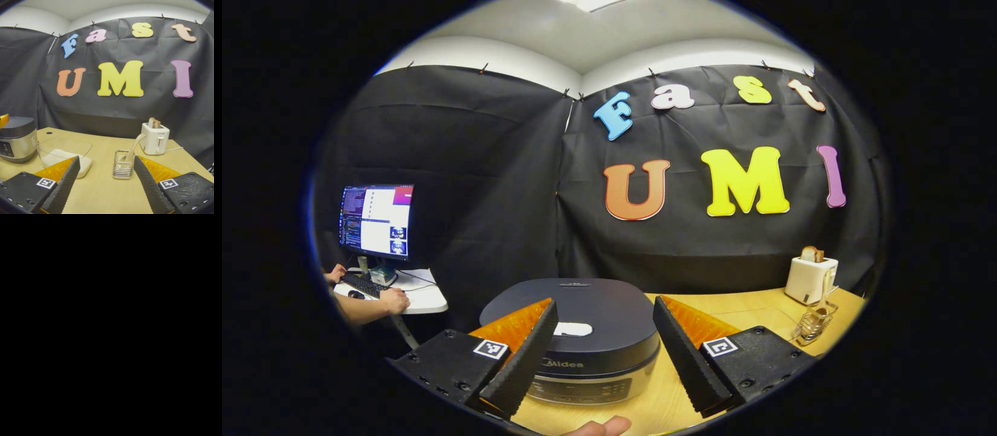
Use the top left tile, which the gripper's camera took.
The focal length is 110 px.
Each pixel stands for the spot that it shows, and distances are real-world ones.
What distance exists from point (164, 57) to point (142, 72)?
0.765 feet

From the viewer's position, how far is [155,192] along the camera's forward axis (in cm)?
5.3

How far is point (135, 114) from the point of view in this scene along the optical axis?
74.7cm

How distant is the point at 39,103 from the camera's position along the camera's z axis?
1029 mm

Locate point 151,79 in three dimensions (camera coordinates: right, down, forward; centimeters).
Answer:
(30.1, -22.0, 69.8)

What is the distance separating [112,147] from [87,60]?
2.749ft

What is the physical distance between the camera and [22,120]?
395 mm

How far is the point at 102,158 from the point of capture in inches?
18.63

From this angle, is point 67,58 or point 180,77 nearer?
point 180,77

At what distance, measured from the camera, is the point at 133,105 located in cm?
75.0

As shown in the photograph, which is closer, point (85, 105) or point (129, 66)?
point (129, 66)

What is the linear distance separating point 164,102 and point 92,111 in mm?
532

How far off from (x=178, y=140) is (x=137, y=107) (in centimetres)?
42.6

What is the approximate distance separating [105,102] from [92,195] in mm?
695

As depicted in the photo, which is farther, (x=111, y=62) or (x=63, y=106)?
(x=63, y=106)

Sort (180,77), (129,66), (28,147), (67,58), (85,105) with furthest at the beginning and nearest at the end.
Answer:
(67,58), (85,105), (129,66), (180,77), (28,147)

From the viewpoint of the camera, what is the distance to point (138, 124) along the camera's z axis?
746mm

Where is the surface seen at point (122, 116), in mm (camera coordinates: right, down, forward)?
(111, 73, 780)

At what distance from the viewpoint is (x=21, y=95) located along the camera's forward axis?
861 millimetres

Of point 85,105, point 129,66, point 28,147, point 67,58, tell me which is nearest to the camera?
point 28,147

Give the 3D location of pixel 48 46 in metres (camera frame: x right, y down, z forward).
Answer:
(-0.726, -0.902, 1.052)

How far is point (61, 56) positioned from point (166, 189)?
132.7 centimetres

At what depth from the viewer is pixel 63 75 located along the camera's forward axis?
0.982m
